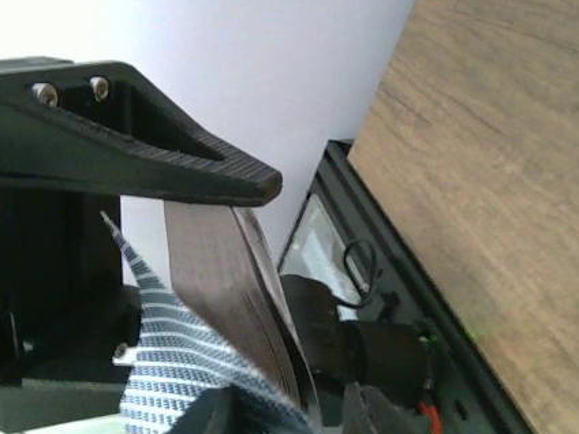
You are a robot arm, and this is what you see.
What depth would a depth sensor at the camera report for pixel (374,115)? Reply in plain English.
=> Along the camera's viewing axis, pixel (374,115) is 536 mm out.
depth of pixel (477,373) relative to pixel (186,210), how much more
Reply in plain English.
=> Relative to the camera, pixel (477,373) is deeper than pixel (186,210) by 229 mm.
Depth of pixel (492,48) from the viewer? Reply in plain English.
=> Relative to the camera, pixel (492,48) sits at a depth of 390 mm.
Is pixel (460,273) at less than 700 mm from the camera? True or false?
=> True
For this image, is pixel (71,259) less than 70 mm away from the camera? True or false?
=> False
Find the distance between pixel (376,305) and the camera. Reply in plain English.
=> Pixel (376,305) lies at roughly 453 mm from the camera.
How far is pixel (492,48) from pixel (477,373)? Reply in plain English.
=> Pixel (492,48) and pixel (477,373) are 231 mm apart.
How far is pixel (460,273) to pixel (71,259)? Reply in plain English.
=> The 3D distance between pixel (460,273) and pixel (71,259) comes to 288 mm.
